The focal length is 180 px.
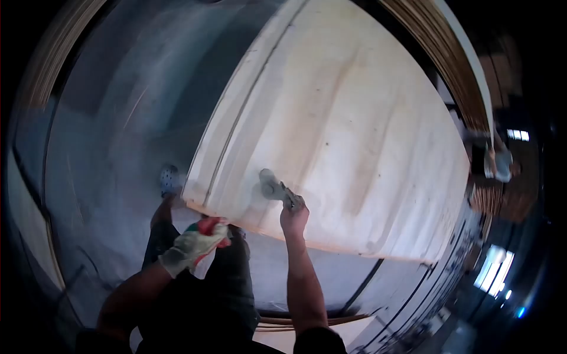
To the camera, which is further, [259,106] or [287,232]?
[259,106]

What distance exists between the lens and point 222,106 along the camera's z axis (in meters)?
0.541

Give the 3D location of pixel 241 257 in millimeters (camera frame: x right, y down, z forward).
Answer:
(-153, 320, 662)

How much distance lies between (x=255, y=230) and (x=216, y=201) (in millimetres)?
176

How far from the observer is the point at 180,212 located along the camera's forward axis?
1.059 m

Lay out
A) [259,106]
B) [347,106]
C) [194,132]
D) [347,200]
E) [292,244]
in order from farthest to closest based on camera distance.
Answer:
[194,132]
[347,200]
[347,106]
[259,106]
[292,244]

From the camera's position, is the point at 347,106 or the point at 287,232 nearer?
the point at 287,232

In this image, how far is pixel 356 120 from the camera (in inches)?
26.52

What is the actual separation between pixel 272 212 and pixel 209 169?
26.1cm

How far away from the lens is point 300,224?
485 millimetres

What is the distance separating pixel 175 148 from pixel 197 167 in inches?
24.48

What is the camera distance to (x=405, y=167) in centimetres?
78.5

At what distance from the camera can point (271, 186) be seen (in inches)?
23.86

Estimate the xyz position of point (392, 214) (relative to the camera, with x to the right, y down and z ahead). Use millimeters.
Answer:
(599, 200, 814)

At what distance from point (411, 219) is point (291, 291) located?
91.6 cm

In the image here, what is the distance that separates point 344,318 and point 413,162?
2169mm

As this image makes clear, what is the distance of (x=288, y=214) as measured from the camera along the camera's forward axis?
19.30 inches

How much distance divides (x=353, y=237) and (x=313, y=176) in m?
0.379

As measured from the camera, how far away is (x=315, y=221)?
27.41 inches

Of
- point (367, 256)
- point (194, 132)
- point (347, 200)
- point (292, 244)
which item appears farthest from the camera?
point (194, 132)

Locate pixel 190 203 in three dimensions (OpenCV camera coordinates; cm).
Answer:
(-30.8, 9.2, 56.5)

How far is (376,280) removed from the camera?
1.748 meters

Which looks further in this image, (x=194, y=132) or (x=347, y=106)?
(x=194, y=132)
